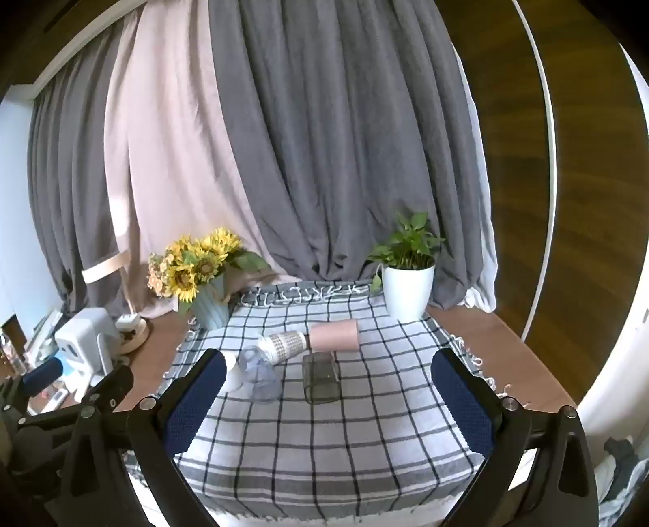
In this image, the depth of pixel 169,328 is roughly 0.688 m.
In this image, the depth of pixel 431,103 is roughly 0.464 m.
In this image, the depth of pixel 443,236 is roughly 0.629 m.
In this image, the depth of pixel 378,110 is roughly 0.550 m.
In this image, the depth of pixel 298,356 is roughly 0.552 m.
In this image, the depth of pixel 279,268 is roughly 0.833 m.
